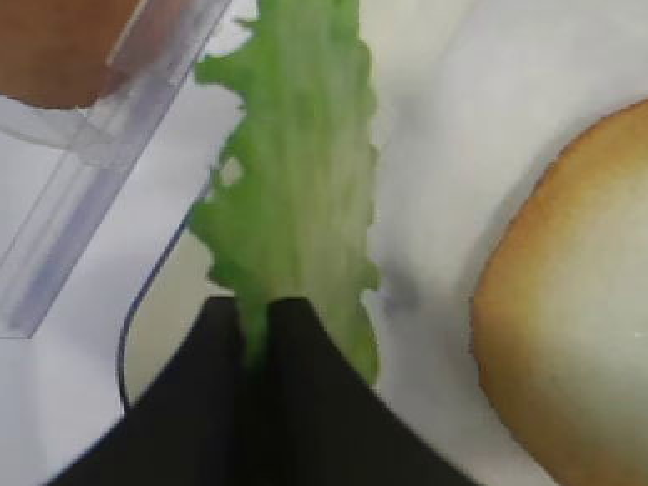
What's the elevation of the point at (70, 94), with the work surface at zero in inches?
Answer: 1.3
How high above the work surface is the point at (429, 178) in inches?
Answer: 0.0
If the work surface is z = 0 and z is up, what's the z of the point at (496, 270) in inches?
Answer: 0.7
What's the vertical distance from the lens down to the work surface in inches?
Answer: 8.2
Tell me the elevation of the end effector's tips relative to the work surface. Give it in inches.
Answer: 4.2
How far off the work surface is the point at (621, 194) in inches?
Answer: 0.6
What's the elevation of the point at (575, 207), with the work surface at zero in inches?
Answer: 0.7
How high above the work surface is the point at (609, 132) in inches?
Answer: 0.6
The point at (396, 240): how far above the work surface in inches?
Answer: 0.0
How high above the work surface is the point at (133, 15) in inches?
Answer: 1.1
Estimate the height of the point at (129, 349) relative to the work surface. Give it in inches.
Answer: 0.9
